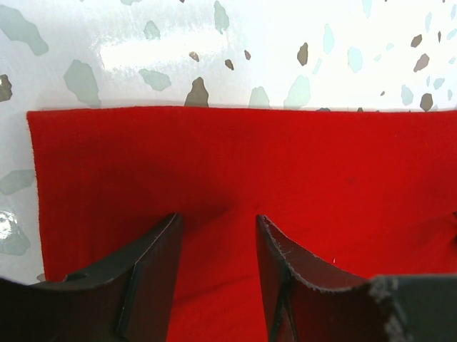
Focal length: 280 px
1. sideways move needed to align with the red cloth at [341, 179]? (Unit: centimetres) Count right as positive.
+8.9
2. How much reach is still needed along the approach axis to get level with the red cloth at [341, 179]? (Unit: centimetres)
5.2
